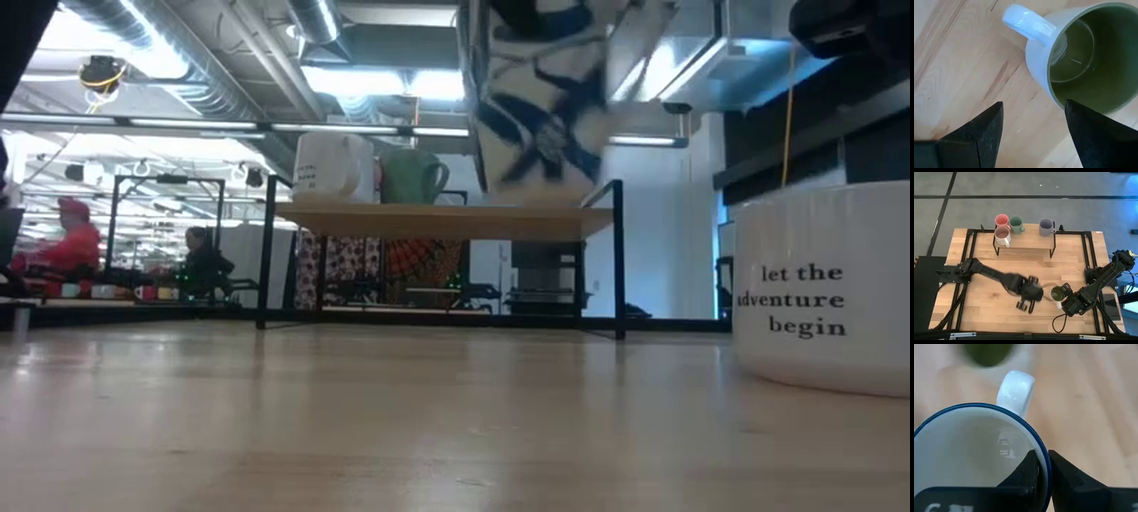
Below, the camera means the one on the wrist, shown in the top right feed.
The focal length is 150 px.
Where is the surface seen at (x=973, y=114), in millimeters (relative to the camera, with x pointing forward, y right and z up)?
(217, -77, -45)

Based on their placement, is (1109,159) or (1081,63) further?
(1081,63)

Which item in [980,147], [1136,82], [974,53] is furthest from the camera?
[974,53]

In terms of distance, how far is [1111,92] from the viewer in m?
0.16

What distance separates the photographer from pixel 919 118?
0.669 feet

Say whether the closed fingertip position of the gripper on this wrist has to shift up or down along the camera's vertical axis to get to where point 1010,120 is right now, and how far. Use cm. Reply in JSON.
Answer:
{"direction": "down", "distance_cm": 3.7}

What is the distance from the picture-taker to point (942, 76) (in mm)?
190

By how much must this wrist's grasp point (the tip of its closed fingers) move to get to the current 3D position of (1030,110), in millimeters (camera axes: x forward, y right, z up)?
(123, 2, -22)

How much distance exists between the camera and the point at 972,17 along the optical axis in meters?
0.17

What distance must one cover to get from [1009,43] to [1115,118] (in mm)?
222

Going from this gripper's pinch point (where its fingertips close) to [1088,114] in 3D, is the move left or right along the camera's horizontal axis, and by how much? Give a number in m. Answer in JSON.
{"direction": "right", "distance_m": 0.029}

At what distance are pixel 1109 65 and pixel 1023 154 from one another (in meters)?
0.19

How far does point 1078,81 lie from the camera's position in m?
0.21

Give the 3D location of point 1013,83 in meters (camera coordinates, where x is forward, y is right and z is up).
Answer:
(0.212, -0.018, 0.001)

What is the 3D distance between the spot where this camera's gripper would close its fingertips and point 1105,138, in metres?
0.05

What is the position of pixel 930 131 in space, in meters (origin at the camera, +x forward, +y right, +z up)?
(0.214, -0.140, -0.070)

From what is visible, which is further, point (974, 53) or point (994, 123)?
point (974, 53)

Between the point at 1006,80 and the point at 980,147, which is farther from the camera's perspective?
the point at 1006,80

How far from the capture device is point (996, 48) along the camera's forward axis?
0.19 m

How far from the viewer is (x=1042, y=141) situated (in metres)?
0.26

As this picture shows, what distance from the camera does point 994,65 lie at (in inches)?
7.81

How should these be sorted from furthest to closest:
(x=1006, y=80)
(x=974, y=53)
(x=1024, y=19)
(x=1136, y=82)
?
(x=1006, y=80), (x=974, y=53), (x=1136, y=82), (x=1024, y=19)

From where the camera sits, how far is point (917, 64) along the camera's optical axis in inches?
7.07

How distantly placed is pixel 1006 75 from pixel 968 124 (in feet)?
0.46

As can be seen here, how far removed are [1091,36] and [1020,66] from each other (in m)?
0.10

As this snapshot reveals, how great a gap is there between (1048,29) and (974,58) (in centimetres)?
11.3
